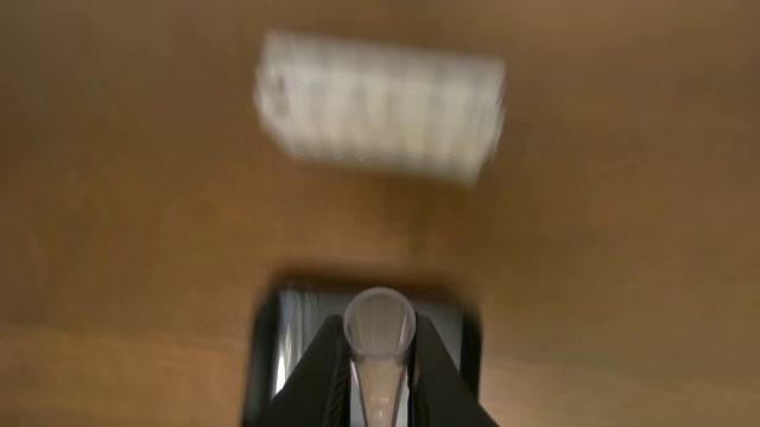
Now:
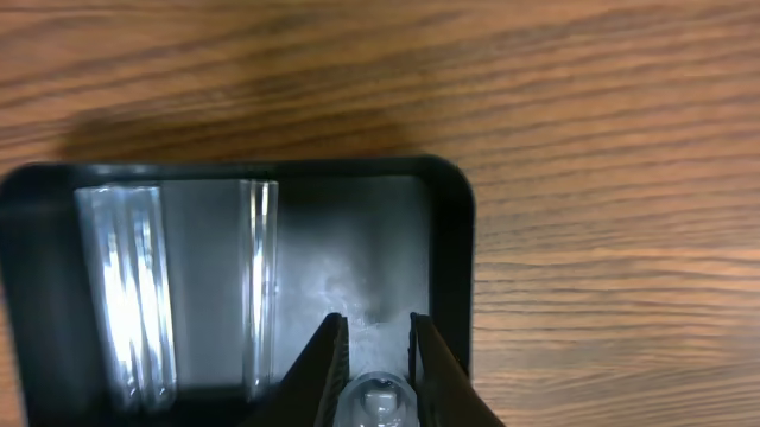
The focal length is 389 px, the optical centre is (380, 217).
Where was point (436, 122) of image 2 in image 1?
[468, 295]
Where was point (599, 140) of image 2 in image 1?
[565, 314]
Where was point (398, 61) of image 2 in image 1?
[449, 260]
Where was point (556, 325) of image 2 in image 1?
out of view
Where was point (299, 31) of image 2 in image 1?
[400, 241]
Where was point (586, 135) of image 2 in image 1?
[557, 311]
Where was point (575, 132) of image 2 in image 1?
[550, 308]
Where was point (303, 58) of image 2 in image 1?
[400, 255]
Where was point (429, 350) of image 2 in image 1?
on the gripper
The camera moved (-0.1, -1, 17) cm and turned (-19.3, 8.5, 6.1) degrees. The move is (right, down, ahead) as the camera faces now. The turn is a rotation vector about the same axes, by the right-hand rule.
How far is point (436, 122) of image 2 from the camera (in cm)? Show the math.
Same point in image 1: (468, 295)
Lens distortion: small
With the camera's turn undone = (468, 295) rotated by (19.3, -8.5, -6.1) degrees = (409, 156)
Parallax in y = 156 - 122 = 34 px
Pixels from centre = 156 - 217 = -61 px
Depth = (focal length · move down - pixels from centre · move ahead) / parallax = (389 · (-1) - (-61) · 17) / 34 = (-389 - (-1037)) / 34 = 648 / 34 = 19.1 cm
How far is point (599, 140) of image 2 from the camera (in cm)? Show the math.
Same point in image 1: (565, 314)
Lens distortion: small
With the camera's turn undone = (565, 314) rotated by (19.3, -8.5, -6.1) degrees = (497, 164)
Parallax in x = 497 - 599 = -102 px
Pixels from centre = 497 - 380 = 117 px
Depth = (focal length · move right - pixels from centre · move ahead) / parallax = (389 · (-0.1) - 117 · 17) / (-102) = (-38.9 - 1989) / (-102) = -2027.9 / (-102) = 19.9 cm
